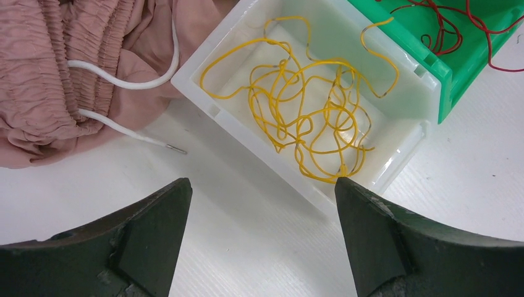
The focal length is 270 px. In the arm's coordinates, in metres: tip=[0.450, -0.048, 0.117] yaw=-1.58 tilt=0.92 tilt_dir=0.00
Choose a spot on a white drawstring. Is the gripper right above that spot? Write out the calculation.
White drawstring: at (73, 63)
Going straight down, the gripper lands at: (264, 172)
Error right in the image ≈ -0.139 m
Error up in the image ≈ 0.084 m
Image right, in the arm's axes = (cos(yaw), sin(yaw)) = (cos(-1.58), sin(-1.58)) = (-0.009, -1.000)
Image up, in the arm's axes = (-sin(yaw), cos(yaw)) = (1.000, -0.009)
Move = error right × image right + error up × image up = -0.139 × (-0.009, -1.000) + 0.084 × (1.000, -0.009) = (0.085, 0.138) m
New position = tip + move = (0.450, -0.048) + (0.085, 0.138) = (0.535, 0.090) m
Length of the move = √(0.085² + 0.138²) = 0.162 m
Lined up (within 0.02 m)? 0.162 ≥ 0.02, so no
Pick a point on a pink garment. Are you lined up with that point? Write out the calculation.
Pink garment: at (112, 33)
Going straight down, the gripper lands at: (264, 172)
Error right in the image ≈ -0.120 m
Error up in the image ≈ 0.113 m
Image right, in the arm's axes = (cos(yaw), sin(yaw)) = (cos(-1.58), sin(-1.58)) = (-0.009, -1.000)
Image up, in the arm's axes = (-sin(yaw), cos(yaw)) = (1.000, -0.009)
Move = error right × image right + error up × image up = -0.120 × (-0.009, -1.000) + 0.113 × (1.000, -0.009) = (0.114, 0.119) m
New position = tip + move = (0.450, -0.048) + (0.114, 0.119) = (0.564, 0.071) m
Length of the move = √(0.114² + 0.119²) = 0.165 m
Lined up (within 0.02 m)? 0.165 ≥ 0.02, so no
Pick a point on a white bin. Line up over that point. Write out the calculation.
White bin: at (403, 112)
Going straight down, the gripper lands at: (264, 172)
Error right in the image ≈ 0.120 m
Error up in the image ≈ 0.051 m
Image right, in the arm's axes = (cos(yaw), sin(yaw)) = (cos(-1.58), sin(-1.58)) = (-0.009, -1.000)
Image up, in the arm's axes = (-sin(yaw), cos(yaw)) = (1.000, -0.009)
Move = error right × image right + error up × image up = 0.120 × (-0.009, -1.000) + 0.051 × (1.000, -0.009) = (0.050, -0.120) m
New position = tip + move = (0.450, -0.048) + (0.050, -0.120) = (0.500, -0.168) m
Length of the move = √(0.050² + (-0.120)²) = 0.130 m
Lined up to begin with (within 0.02 m)? 0.130 ≥ 0.02, so no
